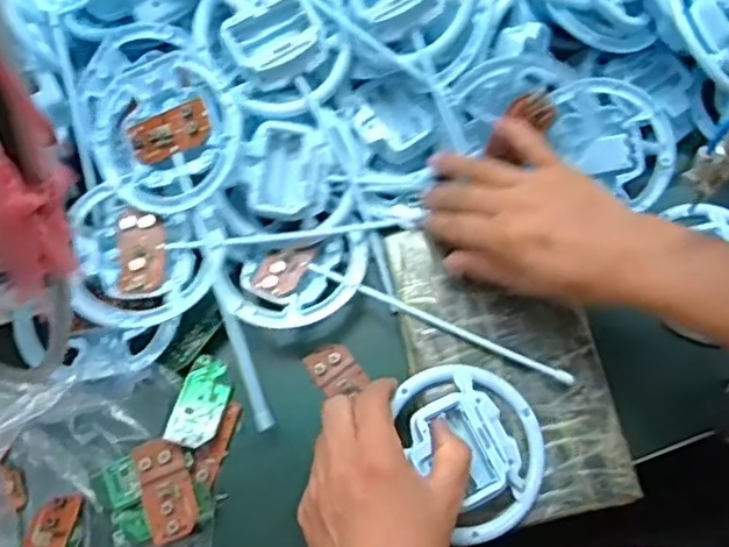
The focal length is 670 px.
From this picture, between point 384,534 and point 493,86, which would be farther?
point 493,86

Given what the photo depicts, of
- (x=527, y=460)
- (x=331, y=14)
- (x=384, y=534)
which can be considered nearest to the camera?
(x=384, y=534)

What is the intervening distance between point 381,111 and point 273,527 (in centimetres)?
29.9

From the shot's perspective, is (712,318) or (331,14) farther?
(331,14)

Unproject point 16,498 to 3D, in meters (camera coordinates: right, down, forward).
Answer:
(-0.217, 0.140, 0.439)

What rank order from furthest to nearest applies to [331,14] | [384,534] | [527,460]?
[331,14]
[527,460]
[384,534]

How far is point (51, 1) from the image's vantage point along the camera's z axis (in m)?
0.47

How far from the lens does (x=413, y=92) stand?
486mm

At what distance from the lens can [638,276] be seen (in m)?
0.38

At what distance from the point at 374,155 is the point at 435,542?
0.26 m

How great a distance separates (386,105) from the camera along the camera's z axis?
0.50 m

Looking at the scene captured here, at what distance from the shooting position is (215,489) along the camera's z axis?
1.441 ft

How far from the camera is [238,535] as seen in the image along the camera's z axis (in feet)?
1.45

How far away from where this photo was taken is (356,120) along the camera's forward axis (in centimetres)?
48.2

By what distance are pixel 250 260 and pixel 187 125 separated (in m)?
0.10

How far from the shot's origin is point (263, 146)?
17.86 inches

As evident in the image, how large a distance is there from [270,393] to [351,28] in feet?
0.84

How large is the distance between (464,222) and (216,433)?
213 millimetres

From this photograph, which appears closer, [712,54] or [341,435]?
[341,435]

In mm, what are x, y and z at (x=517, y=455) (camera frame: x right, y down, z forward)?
(95, 111, 414)

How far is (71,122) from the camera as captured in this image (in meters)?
0.47

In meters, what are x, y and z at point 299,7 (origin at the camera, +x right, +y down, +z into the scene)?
(-0.043, -0.178, 0.446)

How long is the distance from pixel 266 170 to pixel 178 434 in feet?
0.59
